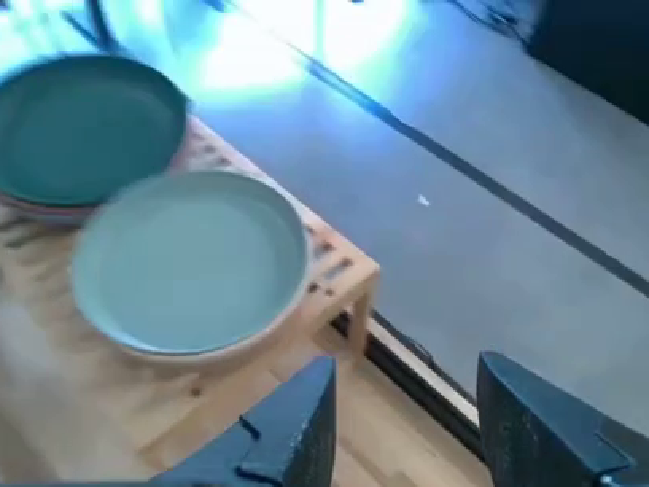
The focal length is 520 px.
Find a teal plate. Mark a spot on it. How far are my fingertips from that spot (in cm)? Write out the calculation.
Where the fingertips would meet: at (411, 375), depth ≈ 10.9 cm
Teal plate: at (190, 257), depth ≈ 44.3 cm
Ahead = object depth − fingertip depth = 44.3 − 10.9 = 33.4 cm
Right of the fingertips ≈ -15.8 cm
Down from the fingertips ≈ -4.4 cm
Total distance = √(ahead² + right² + down²) = √(33.4² + (-15.8)² + (-4.4)²) = 37.2 cm
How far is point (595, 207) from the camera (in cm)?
212.6
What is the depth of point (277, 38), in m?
2.691
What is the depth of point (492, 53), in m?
2.787
